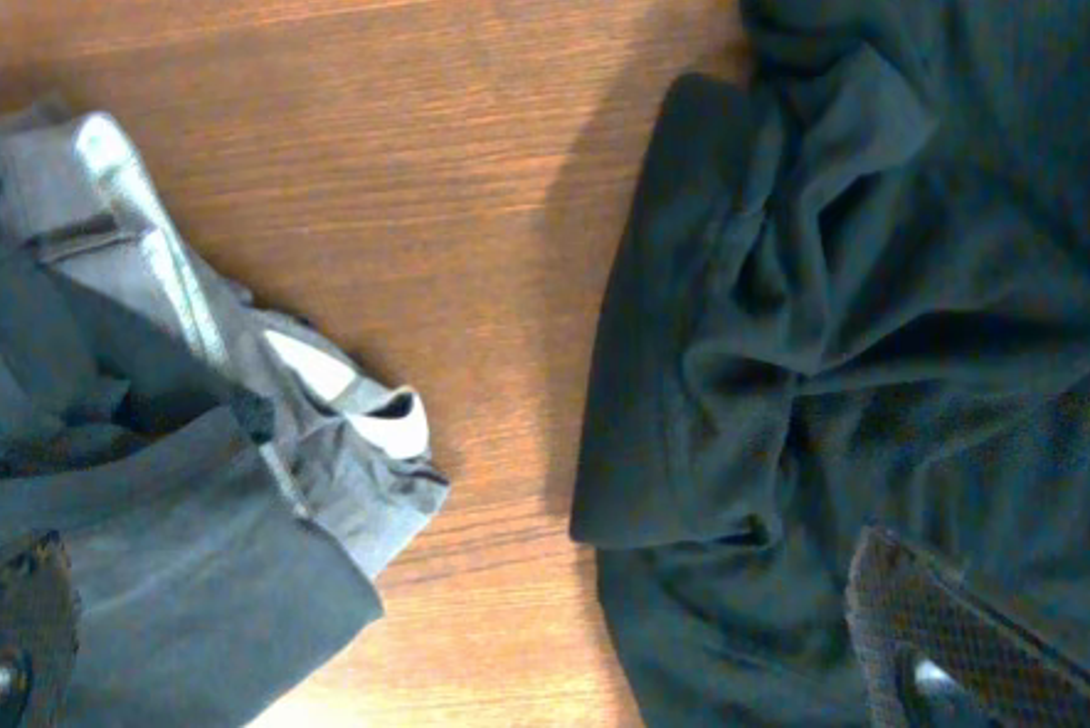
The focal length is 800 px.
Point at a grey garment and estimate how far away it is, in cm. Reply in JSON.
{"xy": [348, 460], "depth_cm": 34.3}
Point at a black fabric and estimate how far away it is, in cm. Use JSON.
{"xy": [928, 324], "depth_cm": 35.9}
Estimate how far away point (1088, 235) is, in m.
0.361
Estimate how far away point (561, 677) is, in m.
0.379
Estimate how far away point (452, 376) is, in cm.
38.1
